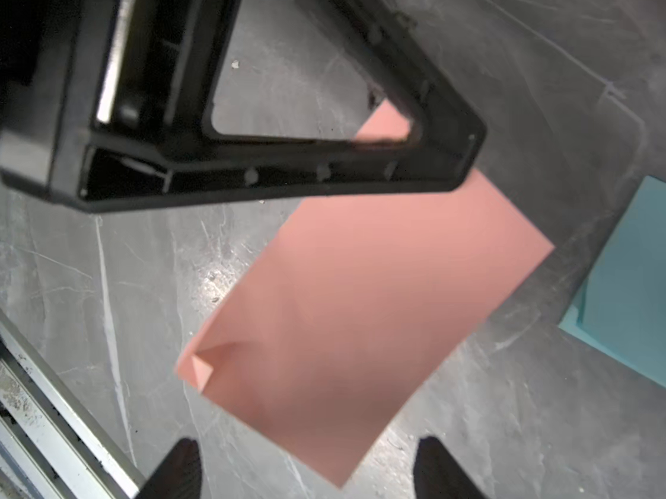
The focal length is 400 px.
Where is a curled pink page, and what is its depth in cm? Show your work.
Pixel: (378, 275)
Endpoints: (280, 229), (435, 368)
Size in pixels = √((435 - 280)² + (368 - 229)²) = 208 px
True size ≈ 5.2 cm
Depth = focal length · true size / size in pixels = 400 · 5.2 / 208 = 10.0 cm
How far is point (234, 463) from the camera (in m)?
0.235
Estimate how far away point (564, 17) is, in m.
0.191
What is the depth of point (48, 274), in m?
0.272
